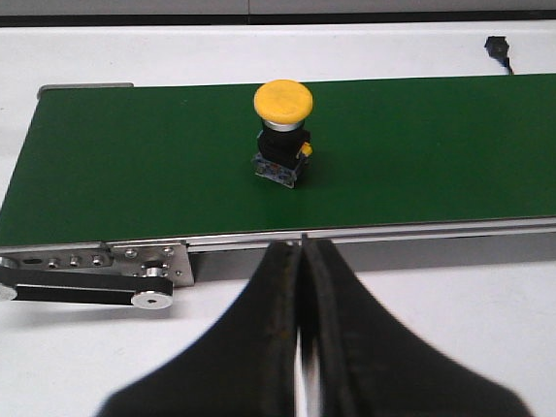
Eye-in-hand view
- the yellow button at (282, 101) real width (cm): 3.7
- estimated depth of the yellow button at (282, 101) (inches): 11.6
